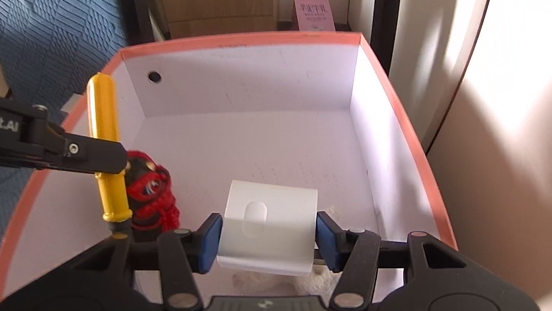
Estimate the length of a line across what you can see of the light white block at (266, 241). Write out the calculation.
Real size ≈ 4.6 cm
Edge pixels: (263, 273), (273, 184)
Size in pixels = √((273 − 263)² + (273 − 184)²) = 90 px
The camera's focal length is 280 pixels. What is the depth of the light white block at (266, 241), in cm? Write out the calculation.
Depth = focal length × real size ÷ size in pixels = 280 × 4.6 ÷ 90 = 14.3 cm
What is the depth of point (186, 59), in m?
0.329
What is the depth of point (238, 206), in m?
0.142
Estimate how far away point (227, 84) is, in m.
0.357
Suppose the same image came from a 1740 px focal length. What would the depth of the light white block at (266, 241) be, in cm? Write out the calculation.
Depth = focal length × real size ÷ size in pixels = 1740 × 4.6 ÷ 90 = 88.9 cm
